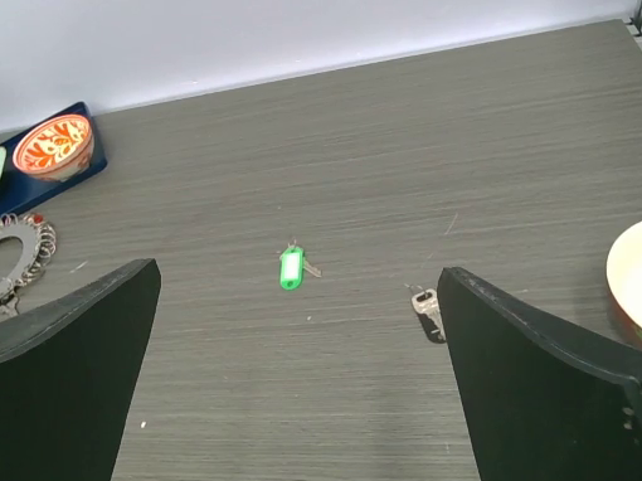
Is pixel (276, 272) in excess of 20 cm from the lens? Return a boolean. True
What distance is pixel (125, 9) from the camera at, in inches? 27.3 in
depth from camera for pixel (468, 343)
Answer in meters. 0.125 m
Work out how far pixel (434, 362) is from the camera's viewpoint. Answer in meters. 0.403 m
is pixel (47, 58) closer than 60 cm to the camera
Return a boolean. False
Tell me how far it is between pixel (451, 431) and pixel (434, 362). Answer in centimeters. 5.5 cm
